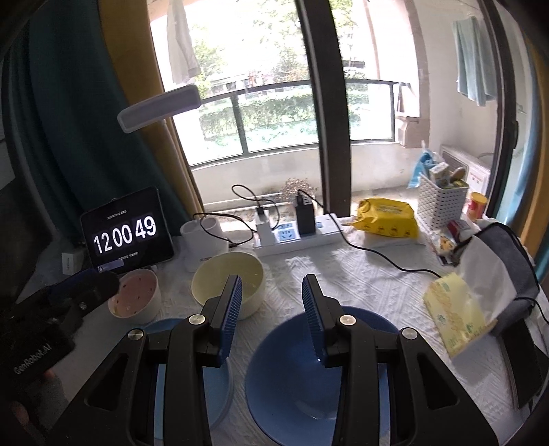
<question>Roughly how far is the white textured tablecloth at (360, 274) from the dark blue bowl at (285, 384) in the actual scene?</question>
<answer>229mm.</answer>
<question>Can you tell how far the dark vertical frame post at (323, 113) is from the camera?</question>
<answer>450mm.</answer>
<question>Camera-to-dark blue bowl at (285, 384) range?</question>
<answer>196mm.</answer>
